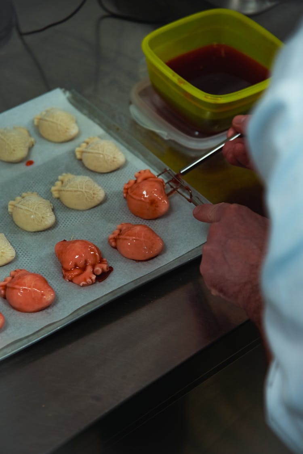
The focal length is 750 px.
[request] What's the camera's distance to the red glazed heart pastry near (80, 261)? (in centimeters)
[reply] 97 centimeters
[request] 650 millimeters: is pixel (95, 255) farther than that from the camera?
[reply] Yes
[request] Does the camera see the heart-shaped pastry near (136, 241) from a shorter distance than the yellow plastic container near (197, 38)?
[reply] Yes
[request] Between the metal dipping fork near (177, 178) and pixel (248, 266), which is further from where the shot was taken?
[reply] The metal dipping fork near (177, 178)
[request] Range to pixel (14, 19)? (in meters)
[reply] 1.42 meters
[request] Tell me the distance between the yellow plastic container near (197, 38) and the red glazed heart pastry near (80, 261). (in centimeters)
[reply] 47 centimeters
